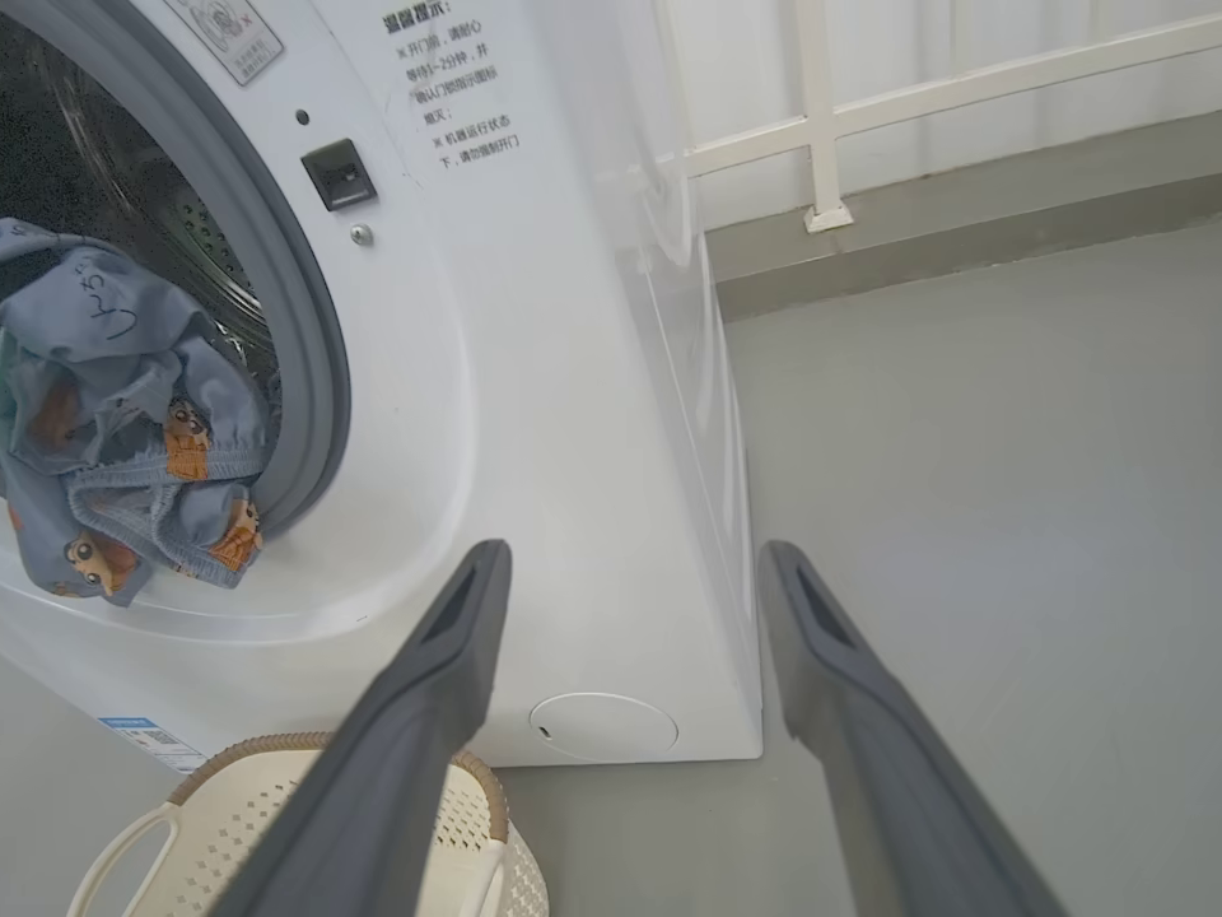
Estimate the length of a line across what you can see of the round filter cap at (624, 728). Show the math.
True size ≈ 10.3 cm
Edge pixels: (532, 728), (677, 728)
Apparent size = 677 - 532 = 145 px
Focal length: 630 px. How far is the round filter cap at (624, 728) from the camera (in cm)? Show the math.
Depth = focal length × true size / apparent size = 630 × 10.3 / 145 = 44.8 cm
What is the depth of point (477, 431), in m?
0.277
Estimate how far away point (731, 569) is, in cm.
37.5
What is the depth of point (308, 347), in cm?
27.9
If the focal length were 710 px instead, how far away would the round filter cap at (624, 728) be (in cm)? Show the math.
Depth = focal length × true size / apparent size = 710 × 10.3 / 145 = 50.4 cm
